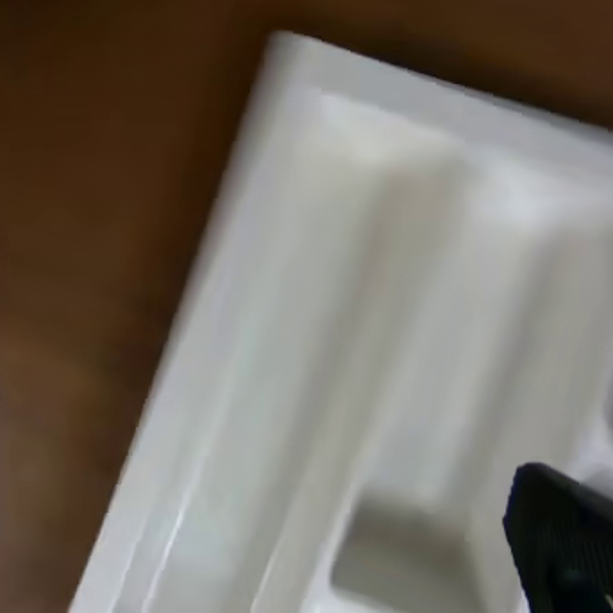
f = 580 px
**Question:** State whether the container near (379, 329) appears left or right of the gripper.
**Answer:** Right.

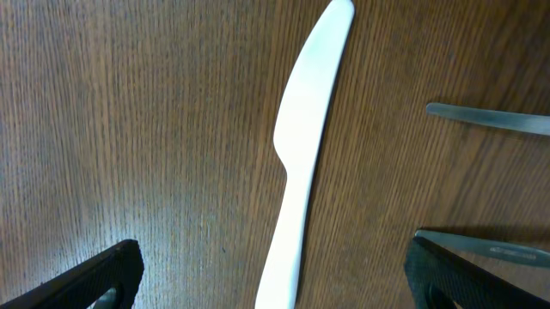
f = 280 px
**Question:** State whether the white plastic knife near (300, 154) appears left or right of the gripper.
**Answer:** Right.

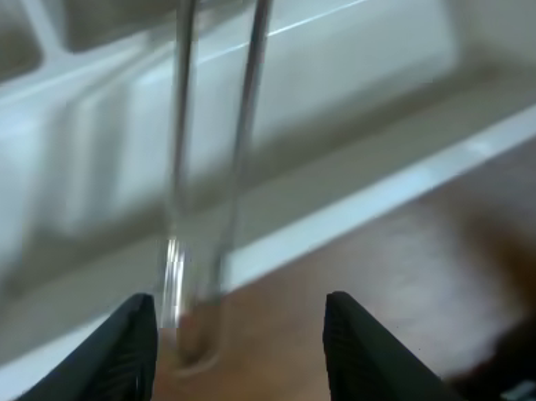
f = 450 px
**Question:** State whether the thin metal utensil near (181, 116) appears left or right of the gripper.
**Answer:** Left.

